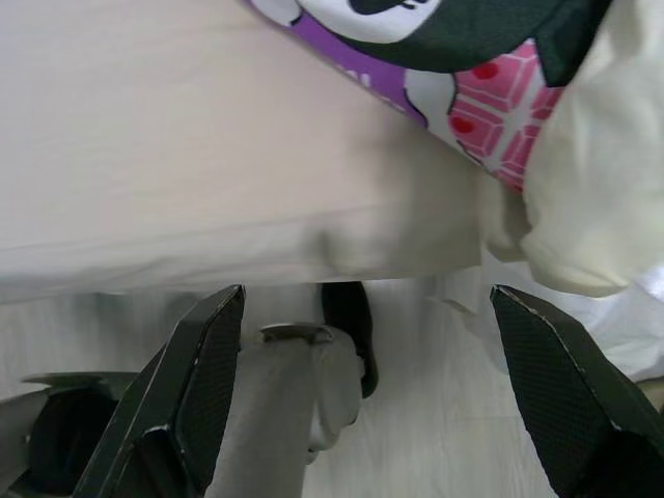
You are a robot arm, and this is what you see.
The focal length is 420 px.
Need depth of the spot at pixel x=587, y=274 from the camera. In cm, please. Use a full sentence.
The spot at pixel x=587, y=274 appears at a camera distance of 13.5 cm.
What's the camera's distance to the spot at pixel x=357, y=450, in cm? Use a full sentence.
From where the picture was taken, the spot at pixel x=357, y=450 is about 68.6 cm away.
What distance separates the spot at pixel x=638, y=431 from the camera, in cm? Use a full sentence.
The spot at pixel x=638, y=431 has a depth from the camera of 6.5 cm.
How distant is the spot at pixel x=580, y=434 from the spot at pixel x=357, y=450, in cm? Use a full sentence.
In the real scene, the spot at pixel x=357, y=450 and the spot at pixel x=580, y=434 are separated by 68.0 cm, point to point.
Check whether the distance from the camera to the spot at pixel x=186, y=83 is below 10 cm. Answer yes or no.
no
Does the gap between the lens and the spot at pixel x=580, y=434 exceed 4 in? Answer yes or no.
no
